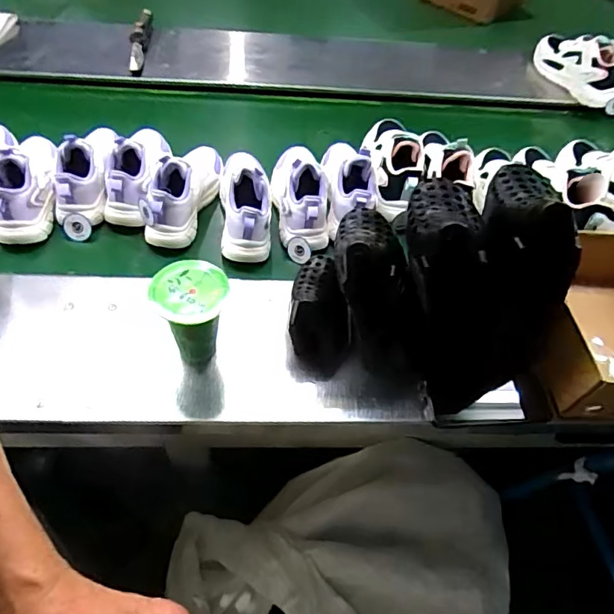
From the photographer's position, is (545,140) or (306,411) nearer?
(306,411)

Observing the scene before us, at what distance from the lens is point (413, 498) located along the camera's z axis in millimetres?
1006

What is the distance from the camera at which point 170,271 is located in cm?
58.2

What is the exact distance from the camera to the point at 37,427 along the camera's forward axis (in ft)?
1.95

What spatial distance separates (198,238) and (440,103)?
0.68 m

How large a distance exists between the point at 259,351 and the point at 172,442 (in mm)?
578

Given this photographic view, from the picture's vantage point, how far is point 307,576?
0.92 metres

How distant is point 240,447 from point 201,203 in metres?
0.59

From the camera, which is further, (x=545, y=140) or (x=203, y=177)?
(x=545, y=140)

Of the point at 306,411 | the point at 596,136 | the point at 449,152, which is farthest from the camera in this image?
the point at 596,136

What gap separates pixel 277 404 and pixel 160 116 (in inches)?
32.15

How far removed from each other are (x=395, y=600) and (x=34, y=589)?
32.95 inches

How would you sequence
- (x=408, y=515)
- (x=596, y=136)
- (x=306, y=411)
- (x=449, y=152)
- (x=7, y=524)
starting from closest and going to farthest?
1. (x=7, y=524)
2. (x=306, y=411)
3. (x=449, y=152)
4. (x=408, y=515)
5. (x=596, y=136)

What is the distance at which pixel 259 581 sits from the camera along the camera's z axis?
0.92 metres

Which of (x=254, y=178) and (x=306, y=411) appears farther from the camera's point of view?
(x=254, y=178)

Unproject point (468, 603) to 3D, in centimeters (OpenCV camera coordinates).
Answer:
(29.2, 54.3, 91.6)

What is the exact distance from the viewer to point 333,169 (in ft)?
3.06

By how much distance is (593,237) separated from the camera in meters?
0.76

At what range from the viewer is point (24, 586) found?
273mm

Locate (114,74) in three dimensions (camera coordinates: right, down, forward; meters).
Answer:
(-0.438, -0.523, 1.074)

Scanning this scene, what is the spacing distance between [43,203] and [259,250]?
0.36 metres

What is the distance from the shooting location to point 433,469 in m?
1.02

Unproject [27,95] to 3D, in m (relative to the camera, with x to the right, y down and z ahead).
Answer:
(-0.612, -0.461, 1.030)
